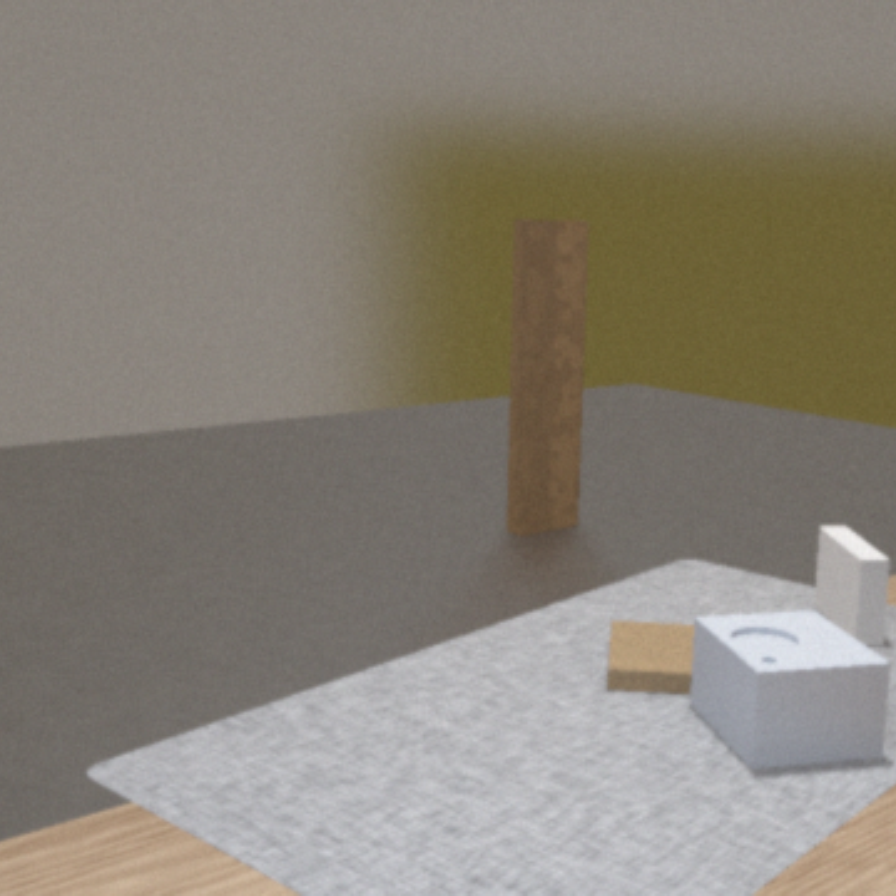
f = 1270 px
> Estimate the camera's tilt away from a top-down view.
approx. 79 deg
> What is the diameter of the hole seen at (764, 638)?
approx. 0.042 m
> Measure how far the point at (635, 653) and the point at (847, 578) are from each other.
approx. 0.193 m
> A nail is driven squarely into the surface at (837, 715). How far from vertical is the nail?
approx. 90 deg
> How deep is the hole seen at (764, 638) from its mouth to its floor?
approx. 0.004 m
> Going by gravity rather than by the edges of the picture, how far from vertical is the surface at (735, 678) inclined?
approx. 0 deg
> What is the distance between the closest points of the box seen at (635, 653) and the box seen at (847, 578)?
approx. 0.119 m
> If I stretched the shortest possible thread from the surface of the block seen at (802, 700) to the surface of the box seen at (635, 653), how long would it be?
approx. 0.011 m
